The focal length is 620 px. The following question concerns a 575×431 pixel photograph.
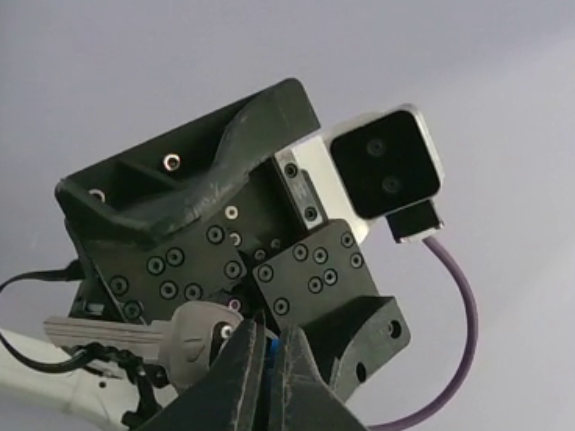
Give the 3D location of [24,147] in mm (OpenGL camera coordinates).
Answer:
(-348, 89, -821)

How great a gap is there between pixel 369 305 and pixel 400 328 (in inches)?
0.69

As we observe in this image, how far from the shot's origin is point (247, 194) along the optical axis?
250 mm

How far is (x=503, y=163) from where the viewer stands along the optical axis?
80.8 cm

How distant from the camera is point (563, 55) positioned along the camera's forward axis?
31.50 inches

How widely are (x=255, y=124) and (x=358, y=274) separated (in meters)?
0.083

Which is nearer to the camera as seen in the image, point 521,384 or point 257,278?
point 257,278

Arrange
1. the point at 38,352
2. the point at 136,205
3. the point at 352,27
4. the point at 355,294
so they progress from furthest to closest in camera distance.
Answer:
the point at 352,27 > the point at 38,352 > the point at 355,294 > the point at 136,205

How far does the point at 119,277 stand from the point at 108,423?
42.0 cm

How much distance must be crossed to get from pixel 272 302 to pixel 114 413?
15.95 inches

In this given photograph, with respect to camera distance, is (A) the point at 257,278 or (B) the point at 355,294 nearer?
(A) the point at 257,278

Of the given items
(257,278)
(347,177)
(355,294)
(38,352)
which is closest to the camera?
(257,278)

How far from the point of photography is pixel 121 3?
2.663ft

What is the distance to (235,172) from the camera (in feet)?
0.605

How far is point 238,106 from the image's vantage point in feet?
0.746

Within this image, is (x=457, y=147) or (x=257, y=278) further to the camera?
(x=457, y=147)

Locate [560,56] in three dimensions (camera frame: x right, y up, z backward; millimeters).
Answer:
(351, 203, -800)

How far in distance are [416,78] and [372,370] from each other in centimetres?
63.3

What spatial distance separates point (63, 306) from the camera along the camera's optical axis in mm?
830

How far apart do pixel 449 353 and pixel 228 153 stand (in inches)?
27.44

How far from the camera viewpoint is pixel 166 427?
82 millimetres

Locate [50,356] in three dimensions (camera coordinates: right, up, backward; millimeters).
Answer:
(-214, -128, -547)

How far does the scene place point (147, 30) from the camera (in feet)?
2.666
